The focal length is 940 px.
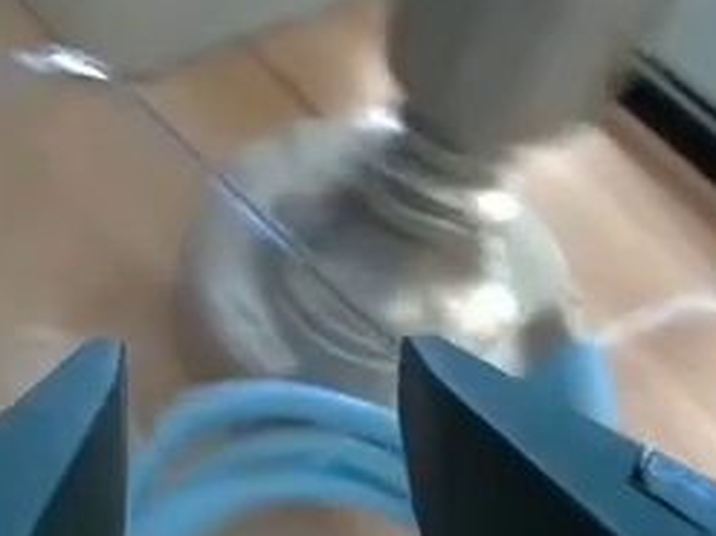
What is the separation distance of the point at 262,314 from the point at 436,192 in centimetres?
6.2

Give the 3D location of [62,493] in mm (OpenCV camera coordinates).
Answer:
(-22, 17, 68)

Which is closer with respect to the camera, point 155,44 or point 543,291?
point 543,291

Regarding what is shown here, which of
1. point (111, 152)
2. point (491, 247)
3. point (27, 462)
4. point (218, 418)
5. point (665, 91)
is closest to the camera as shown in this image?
point (27, 462)

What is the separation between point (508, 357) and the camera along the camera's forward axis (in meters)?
0.295

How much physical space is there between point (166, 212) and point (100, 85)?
0.070 metres

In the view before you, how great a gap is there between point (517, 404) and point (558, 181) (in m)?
0.321

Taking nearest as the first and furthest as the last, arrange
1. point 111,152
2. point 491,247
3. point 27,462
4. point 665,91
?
point 27,462
point 491,247
point 111,152
point 665,91

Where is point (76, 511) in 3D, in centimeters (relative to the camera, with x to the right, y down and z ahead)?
(-2.3, 2.0, 7.4)

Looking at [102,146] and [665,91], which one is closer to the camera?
[102,146]

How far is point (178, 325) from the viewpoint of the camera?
305mm

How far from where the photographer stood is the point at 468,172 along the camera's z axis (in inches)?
9.85

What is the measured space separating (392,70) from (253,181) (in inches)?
3.62

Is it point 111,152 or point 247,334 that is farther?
point 111,152

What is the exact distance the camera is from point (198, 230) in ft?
0.971

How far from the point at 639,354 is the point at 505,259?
0.256 ft

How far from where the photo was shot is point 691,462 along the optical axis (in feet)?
1.090

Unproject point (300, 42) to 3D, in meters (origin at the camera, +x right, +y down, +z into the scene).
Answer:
(-0.026, -0.100, 0.412)

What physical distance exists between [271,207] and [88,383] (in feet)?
0.701

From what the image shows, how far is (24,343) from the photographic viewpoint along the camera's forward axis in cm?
28.5

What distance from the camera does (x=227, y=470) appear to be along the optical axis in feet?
0.741

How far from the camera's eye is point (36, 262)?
0.305m

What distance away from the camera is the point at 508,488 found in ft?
0.269
